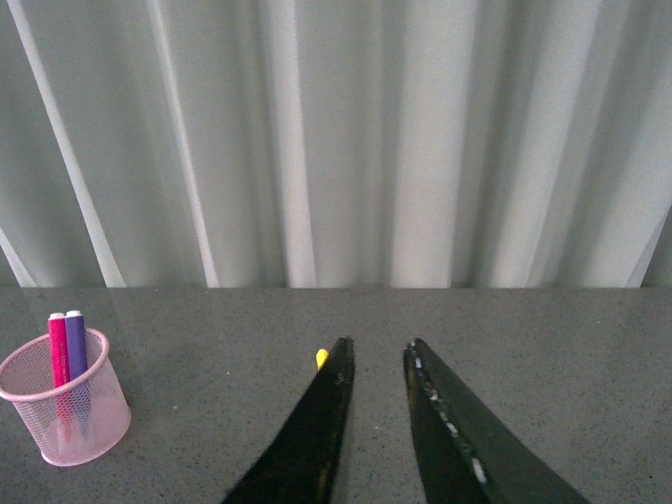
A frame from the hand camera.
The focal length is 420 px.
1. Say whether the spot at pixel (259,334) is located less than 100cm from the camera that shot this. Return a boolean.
True
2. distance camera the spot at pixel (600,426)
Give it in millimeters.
The camera is 417mm from the spot at pixel (600,426).
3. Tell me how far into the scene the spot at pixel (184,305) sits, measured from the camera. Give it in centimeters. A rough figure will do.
The depth is 62cm.
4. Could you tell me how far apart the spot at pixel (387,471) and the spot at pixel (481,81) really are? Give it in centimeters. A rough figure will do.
Around 46cm.
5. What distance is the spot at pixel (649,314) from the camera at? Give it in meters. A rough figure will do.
Somewhere near 0.58m.
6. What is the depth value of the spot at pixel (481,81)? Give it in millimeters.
Estimated at 521mm.
